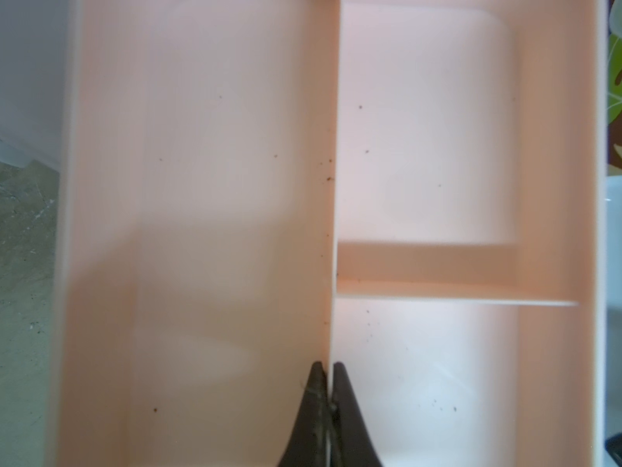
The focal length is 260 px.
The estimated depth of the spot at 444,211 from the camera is 3.7 inches.
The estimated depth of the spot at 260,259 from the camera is 3.9 inches.
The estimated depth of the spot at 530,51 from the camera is 3.3 inches.
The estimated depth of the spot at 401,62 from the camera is 3.7 inches.
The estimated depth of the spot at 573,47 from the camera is 3.0 inches.
